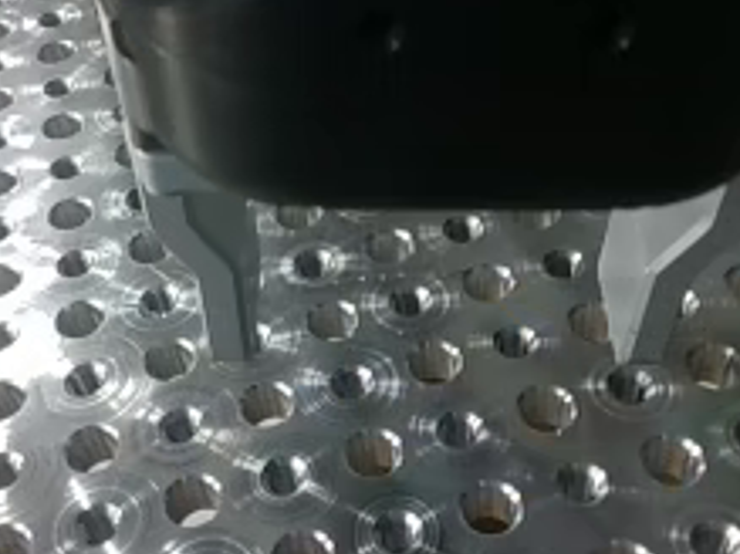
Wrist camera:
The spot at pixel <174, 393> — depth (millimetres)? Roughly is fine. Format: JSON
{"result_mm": 170}
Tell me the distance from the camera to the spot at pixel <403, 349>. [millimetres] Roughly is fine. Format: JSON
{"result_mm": 172}
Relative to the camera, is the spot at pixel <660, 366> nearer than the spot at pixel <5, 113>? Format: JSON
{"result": true}
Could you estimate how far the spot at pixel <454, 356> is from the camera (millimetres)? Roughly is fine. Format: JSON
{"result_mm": 171}
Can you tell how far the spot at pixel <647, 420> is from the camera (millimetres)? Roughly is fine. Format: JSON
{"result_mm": 160}
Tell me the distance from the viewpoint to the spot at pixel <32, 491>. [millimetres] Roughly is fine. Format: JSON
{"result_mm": 159}
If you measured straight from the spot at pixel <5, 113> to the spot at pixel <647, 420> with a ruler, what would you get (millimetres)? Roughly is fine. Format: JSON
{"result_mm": 151}
